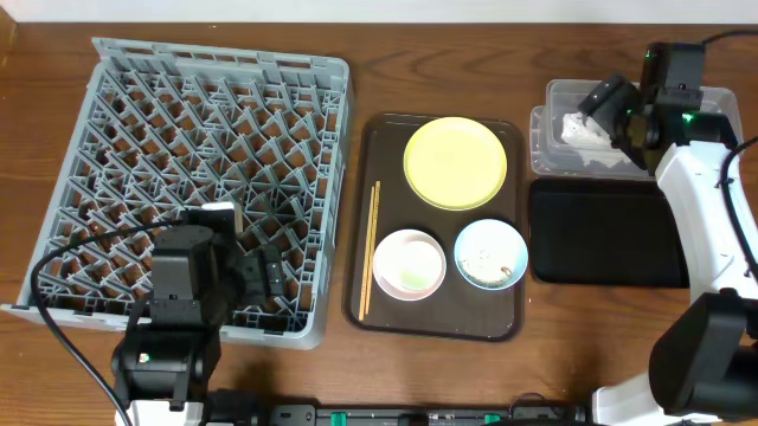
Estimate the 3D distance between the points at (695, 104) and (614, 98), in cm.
13.4
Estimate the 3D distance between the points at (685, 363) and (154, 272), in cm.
47.5
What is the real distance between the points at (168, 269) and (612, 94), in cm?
59.4
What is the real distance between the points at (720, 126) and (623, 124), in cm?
14.3
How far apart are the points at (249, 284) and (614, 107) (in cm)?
53.1
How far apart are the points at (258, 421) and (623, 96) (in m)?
0.647
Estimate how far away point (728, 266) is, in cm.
45.1
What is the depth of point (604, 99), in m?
0.746
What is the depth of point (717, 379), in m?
0.441
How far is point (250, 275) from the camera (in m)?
0.645
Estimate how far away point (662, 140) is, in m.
0.560
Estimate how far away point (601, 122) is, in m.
0.735
